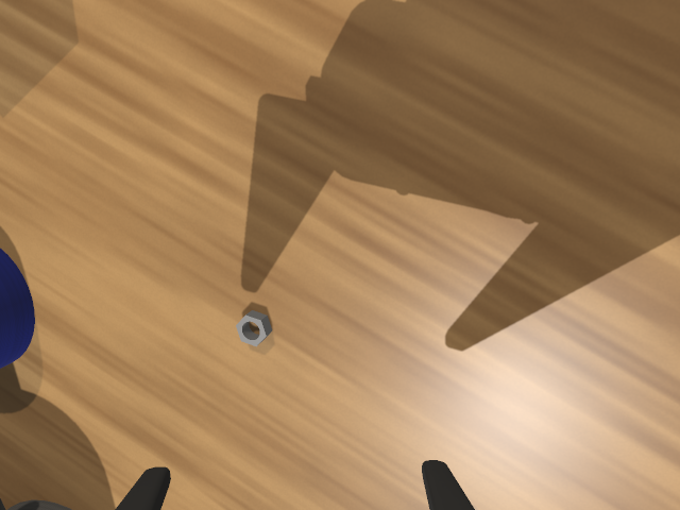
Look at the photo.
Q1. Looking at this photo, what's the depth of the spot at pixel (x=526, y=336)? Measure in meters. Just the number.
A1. 0.171

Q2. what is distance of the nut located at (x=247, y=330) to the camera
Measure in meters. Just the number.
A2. 0.197

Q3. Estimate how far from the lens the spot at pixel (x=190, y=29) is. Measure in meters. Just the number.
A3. 0.180

